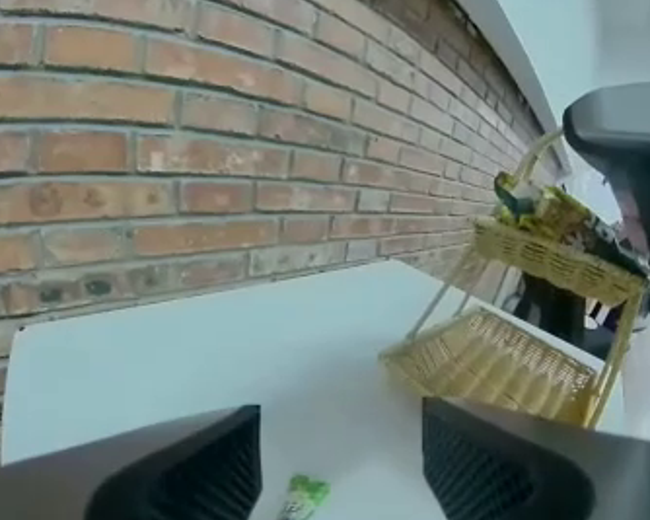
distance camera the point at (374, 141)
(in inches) Around 22.8 inches.
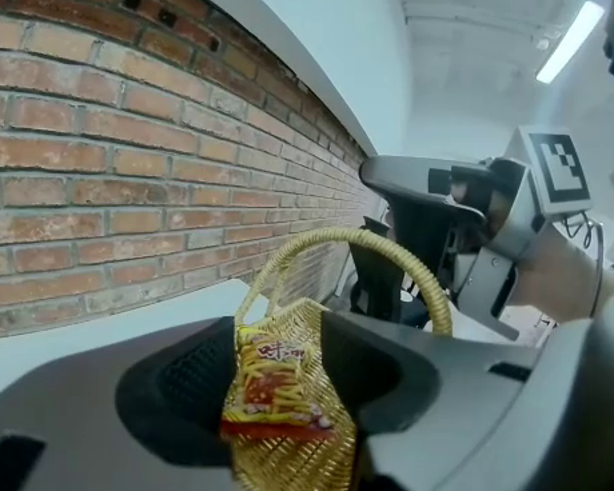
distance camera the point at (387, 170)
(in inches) Around 6.1 inches.
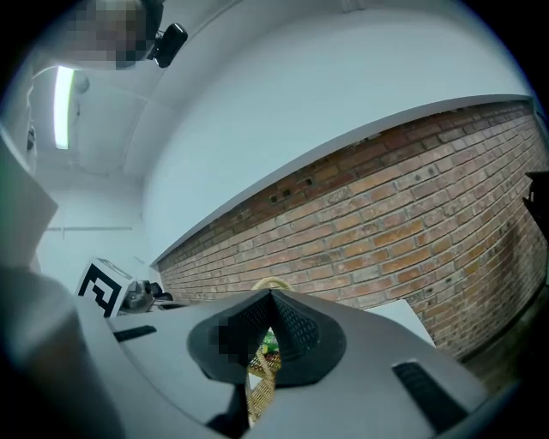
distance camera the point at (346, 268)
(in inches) Around 19.2 inches.
